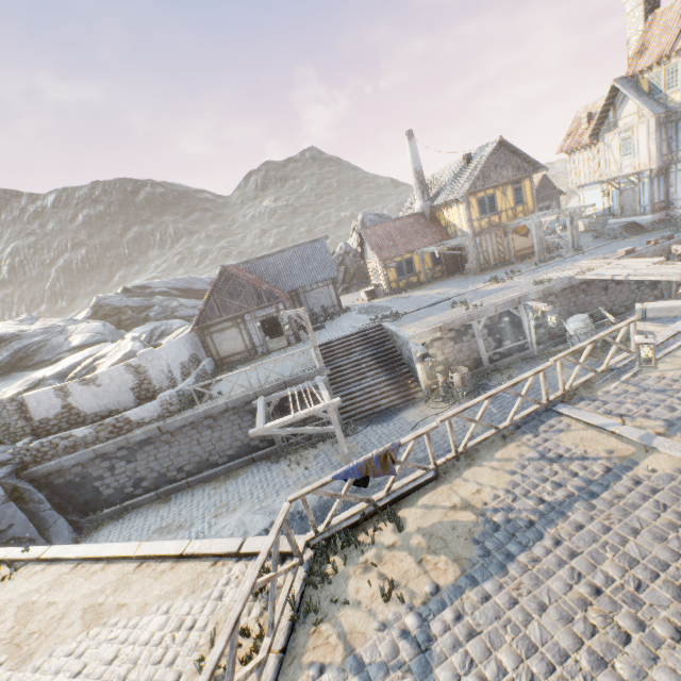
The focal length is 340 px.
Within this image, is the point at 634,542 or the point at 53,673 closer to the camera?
the point at 634,542

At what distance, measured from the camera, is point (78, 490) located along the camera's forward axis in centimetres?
1540

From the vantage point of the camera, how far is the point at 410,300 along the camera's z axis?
24.6m

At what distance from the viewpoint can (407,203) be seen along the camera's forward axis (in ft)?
118

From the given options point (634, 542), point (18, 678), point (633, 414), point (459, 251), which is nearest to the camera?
point (634, 542)

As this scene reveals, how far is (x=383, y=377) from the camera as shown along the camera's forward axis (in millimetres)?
18719

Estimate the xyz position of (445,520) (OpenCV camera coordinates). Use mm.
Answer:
(1971, 3391, 6402)

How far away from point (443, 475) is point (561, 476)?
2.24 meters

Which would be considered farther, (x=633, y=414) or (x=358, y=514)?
(x=633, y=414)

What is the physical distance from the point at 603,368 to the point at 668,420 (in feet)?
7.51

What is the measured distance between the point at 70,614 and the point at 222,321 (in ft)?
51.5

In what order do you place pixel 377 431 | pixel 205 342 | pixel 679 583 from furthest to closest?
pixel 205 342
pixel 377 431
pixel 679 583

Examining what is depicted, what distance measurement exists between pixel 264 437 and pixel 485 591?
12.9 meters

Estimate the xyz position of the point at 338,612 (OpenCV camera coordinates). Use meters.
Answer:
(-0.03, 4.30, 5.39)

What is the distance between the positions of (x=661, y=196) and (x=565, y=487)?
27288 millimetres

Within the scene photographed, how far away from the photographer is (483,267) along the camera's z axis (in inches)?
1048

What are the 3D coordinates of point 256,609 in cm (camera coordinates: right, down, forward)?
(-143, 460, 582)

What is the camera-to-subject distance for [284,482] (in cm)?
1432

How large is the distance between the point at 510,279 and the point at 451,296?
154 inches

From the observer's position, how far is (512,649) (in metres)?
4.33

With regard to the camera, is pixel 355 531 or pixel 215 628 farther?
pixel 355 531

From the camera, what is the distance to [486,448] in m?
7.91

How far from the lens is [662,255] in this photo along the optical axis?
1939 centimetres
